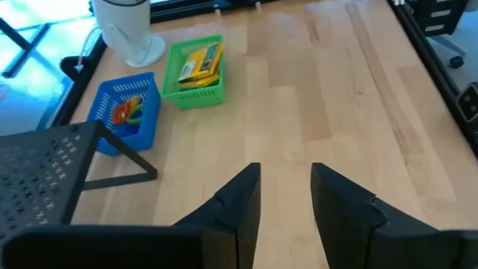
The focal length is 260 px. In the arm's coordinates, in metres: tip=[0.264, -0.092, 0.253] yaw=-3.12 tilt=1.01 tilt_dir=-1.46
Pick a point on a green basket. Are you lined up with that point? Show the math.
Green basket: at (194, 71)
Going straight down, the gripper lands: below the picture
Gap right in the picture ≈ -0.169 m
Gap up in the picture ≈ 0.343 m
Picture right, in the arm's axes = (cos(yaw), sin(yaw)) = (cos(-3.12), sin(-3.12)) = (-1.000, -0.022)
Picture up, in the arm's axes = (-sin(yaw), cos(yaw)) = (0.022, -1.000)
Move = gap right × picture right + gap up × picture up = -0.169 × (-1.000, -0.022) + 0.343 × (0.022, -1.000) = (0.177, -0.339) m
New position = tip + move = (0.264, -0.092) + (0.177, -0.339) = (0.441, -0.431) m
Distance to move = √(0.177² + (-0.339)²) = 0.382 m
Lined up (within 0.02 m)? 0.382 ≥ 0.02, so no
